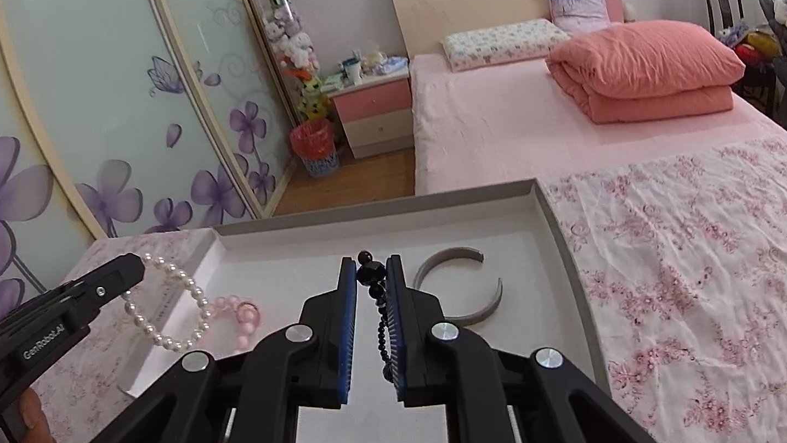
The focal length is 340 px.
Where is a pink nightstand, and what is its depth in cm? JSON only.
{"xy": [373, 108], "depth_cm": 189.1}
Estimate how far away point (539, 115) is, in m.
1.03
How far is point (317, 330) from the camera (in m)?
0.08
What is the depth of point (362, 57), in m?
2.08
